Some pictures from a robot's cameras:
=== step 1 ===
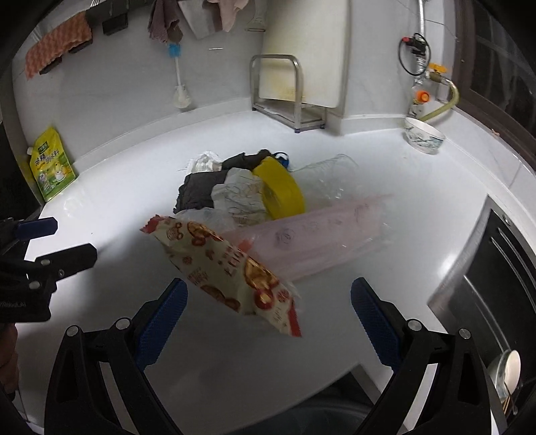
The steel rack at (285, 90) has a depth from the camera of 37.2 cm.
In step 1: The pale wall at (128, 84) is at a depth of 31.2 cm.
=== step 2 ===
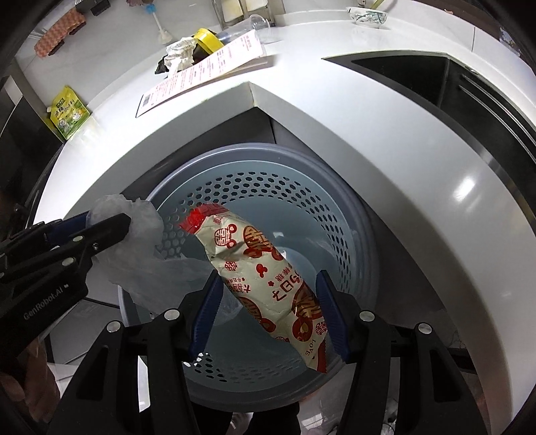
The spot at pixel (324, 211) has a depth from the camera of 21.5 cm.
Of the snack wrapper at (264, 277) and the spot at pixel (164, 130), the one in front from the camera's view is the snack wrapper at (264, 277).
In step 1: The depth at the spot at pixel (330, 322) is 15.5 cm.
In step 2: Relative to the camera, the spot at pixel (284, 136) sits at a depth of 25.3 cm.
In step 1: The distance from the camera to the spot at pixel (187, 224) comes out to 11.7 cm.
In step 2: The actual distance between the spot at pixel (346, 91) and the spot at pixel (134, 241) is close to 20.1 cm.
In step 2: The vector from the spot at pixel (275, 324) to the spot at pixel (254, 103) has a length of 21.6 cm.
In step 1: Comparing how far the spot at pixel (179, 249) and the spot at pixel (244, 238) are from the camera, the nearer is the spot at pixel (179, 249).
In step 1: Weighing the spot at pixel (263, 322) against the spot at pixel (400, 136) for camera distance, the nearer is the spot at pixel (263, 322).
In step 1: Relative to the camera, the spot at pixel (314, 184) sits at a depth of 23.2 cm.
